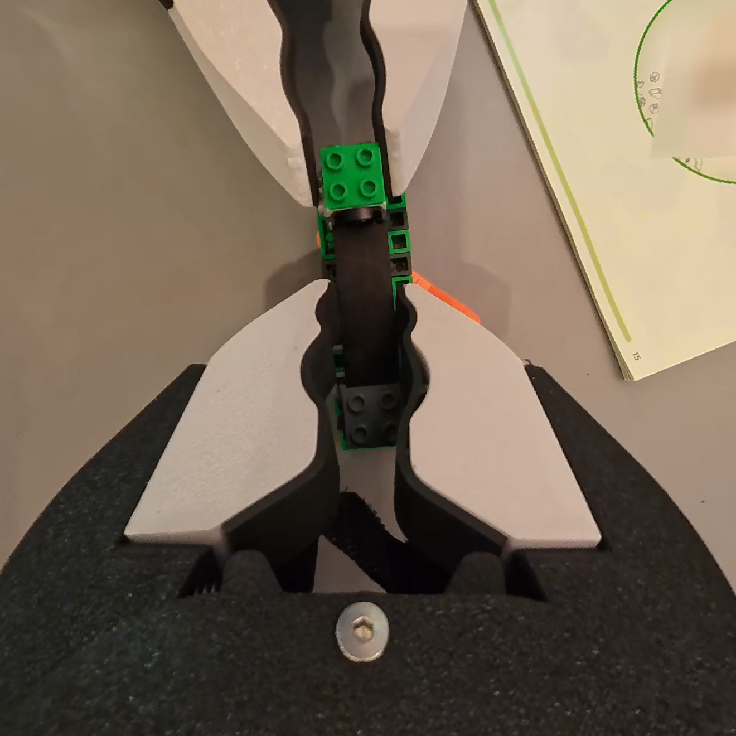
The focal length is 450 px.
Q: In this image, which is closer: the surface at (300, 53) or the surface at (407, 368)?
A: The surface at (407, 368).
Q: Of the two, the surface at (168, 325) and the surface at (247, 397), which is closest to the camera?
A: The surface at (247, 397).
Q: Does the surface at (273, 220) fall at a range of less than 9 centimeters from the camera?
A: Nope.
